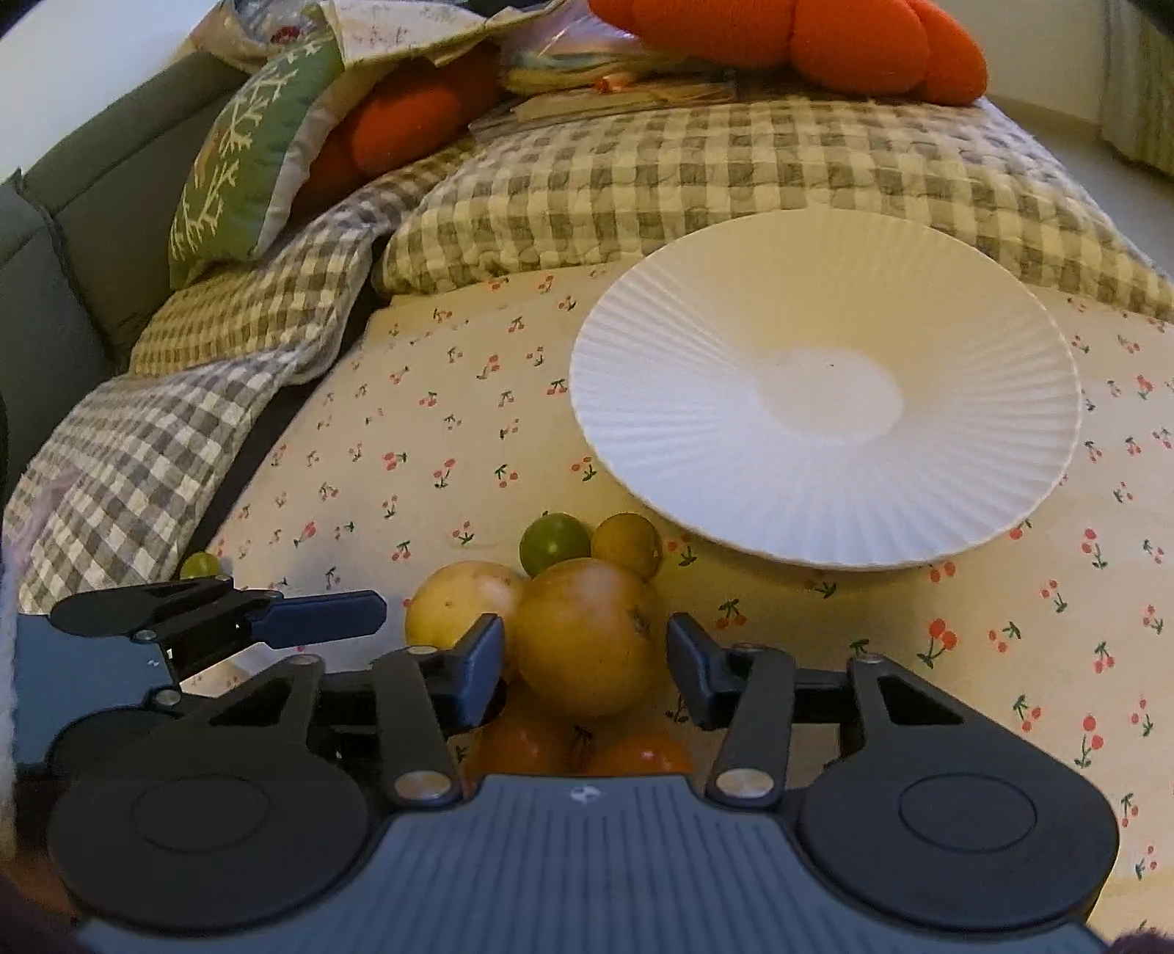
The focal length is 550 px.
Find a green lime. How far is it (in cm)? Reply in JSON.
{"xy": [556, 538], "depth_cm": 20.2}
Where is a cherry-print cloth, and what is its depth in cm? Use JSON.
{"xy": [422, 459], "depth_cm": 28.5}
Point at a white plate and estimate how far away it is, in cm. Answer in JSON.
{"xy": [837, 389], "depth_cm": 22.0}
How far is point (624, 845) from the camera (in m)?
0.05
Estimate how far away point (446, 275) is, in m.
0.37
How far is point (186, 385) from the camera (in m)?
0.35
